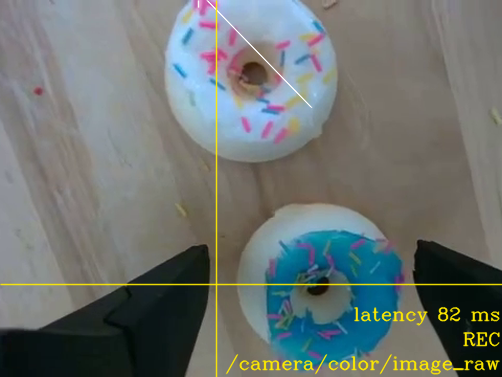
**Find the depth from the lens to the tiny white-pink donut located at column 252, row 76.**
Around 9.5 cm.

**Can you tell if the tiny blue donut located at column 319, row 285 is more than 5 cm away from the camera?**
Yes.

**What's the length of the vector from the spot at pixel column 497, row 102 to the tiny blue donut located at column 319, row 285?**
Around 8.5 cm.

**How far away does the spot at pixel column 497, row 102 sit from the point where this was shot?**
Around 10.6 cm.

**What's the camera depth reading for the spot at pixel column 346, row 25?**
Around 10.7 cm.

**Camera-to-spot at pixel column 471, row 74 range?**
Around 10.6 cm.

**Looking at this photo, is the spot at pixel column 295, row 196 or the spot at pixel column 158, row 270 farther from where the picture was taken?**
The spot at pixel column 295, row 196.

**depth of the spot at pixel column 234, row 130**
Around 9.2 cm.

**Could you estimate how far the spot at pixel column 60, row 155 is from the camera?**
Around 11.4 cm.

